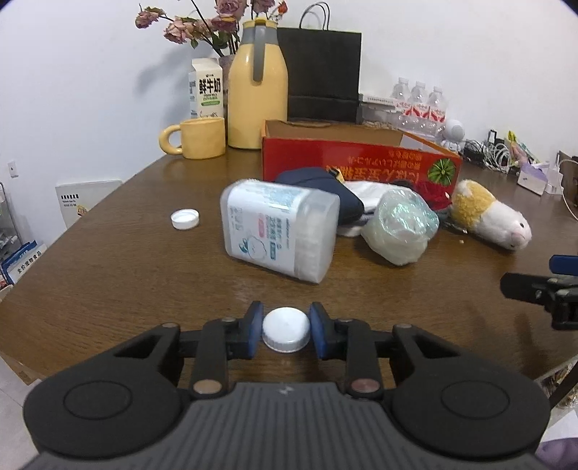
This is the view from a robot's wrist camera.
[request] Depth order question: does point (237, 303) come after point (80, 111) going away from the camera? (yes/no)
[reply] No.
[request] Could you check which is nearer to the camera, point (277, 53) or point (198, 244)? Answer in a sentence.
[reply] Point (198, 244) is closest.
[request] how far away is point (219, 168) from the camera in this shot
Tell me briefly.
[reply] Maybe 457 mm.
[request] Determine whether point (98, 345) or point (434, 243) is closer to the camera. Answer in a sentence.
[reply] It's point (98, 345).
[request] Report the point-to-point distance between point (219, 168) and point (98, 345). Tell me briefly.
[reply] About 375 mm, straight-line.
